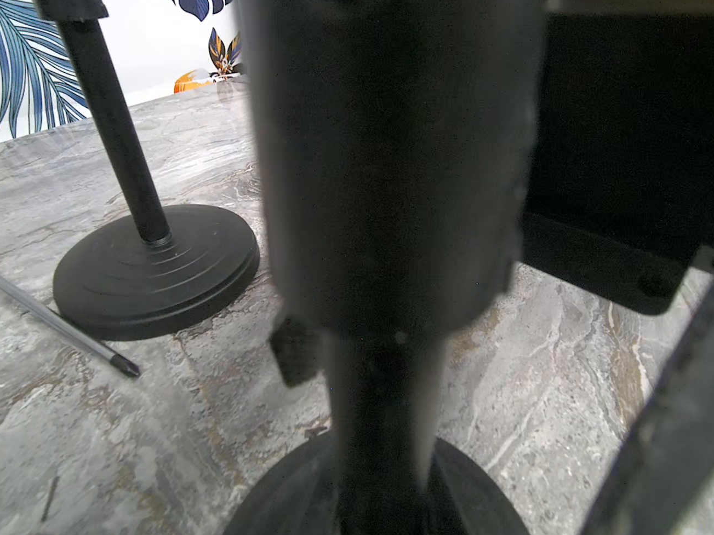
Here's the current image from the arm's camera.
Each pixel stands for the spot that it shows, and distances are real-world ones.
Distance between pixel (126, 300) and pixel (181, 382) please

58 mm

Distance between pixel (286, 385) and pixel (204, 439) please

39 mm

Distance between pixel (25, 281) and pixel (1, 101) please

324 mm

Estimate the camera's range to pixel (204, 439).

162 mm

What distance is pixel (126, 300) from the camera at?

208 mm

Verify: pixel (1, 101) has smaller depth from the camera than pixel (25, 281). Return a boolean.

false

What's the z-distance of pixel (181, 382) from the camera?

183 mm

What's the distance from my viewpoint to pixel (286, 385)?

181 mm

